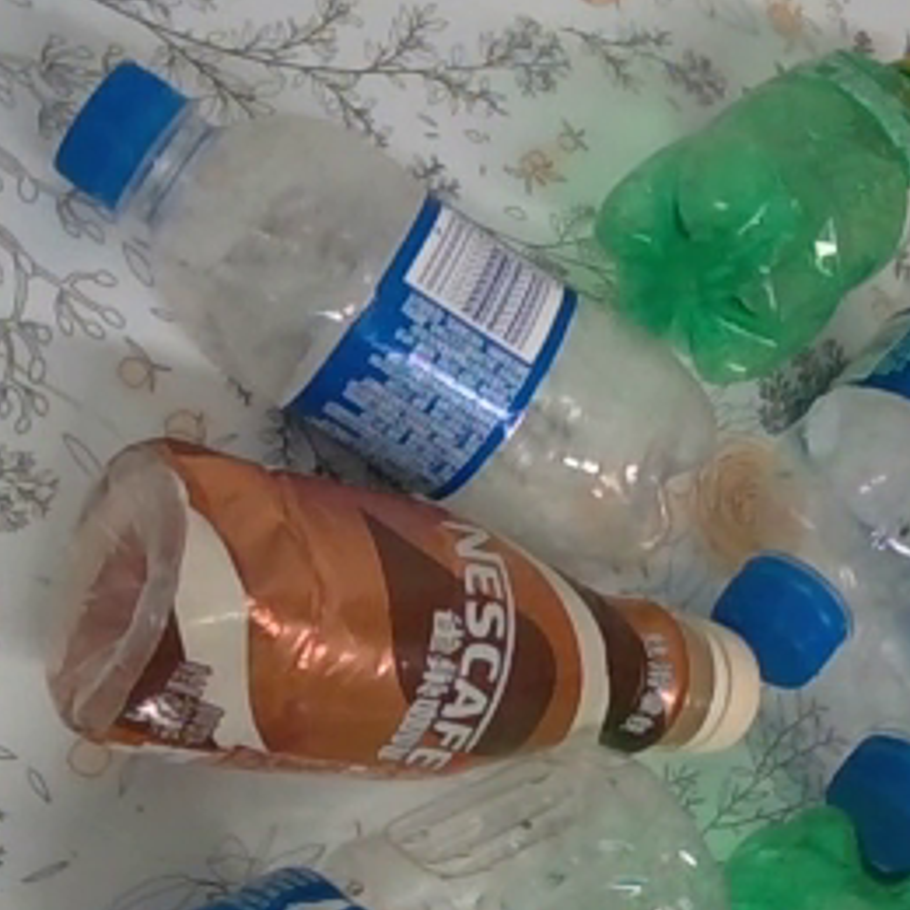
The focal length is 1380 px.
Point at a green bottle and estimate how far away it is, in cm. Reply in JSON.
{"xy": [768, 197], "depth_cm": 32.9}
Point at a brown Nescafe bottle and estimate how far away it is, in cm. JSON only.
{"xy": [348, 635], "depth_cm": 25.2}
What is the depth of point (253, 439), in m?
0.32
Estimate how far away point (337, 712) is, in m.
0.26
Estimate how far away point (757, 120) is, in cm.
35.8
